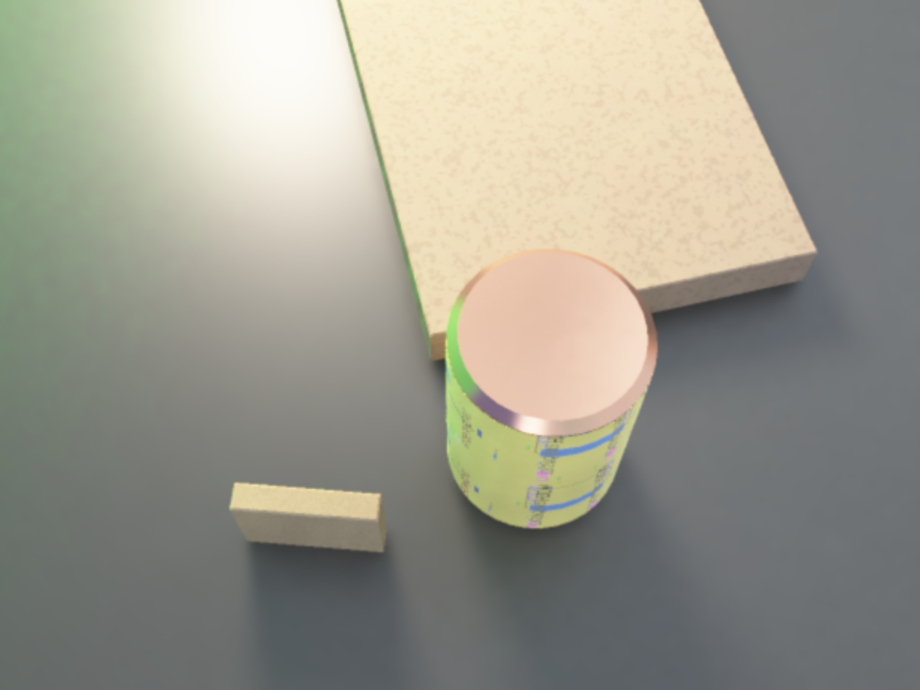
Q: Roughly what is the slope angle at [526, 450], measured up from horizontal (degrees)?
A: 90
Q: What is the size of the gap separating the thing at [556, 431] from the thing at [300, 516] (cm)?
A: 3
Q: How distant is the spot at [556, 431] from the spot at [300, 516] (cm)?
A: 12
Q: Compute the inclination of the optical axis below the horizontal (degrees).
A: 63
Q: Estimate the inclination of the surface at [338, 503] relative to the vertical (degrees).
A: 90
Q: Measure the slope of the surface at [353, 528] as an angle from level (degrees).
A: 90
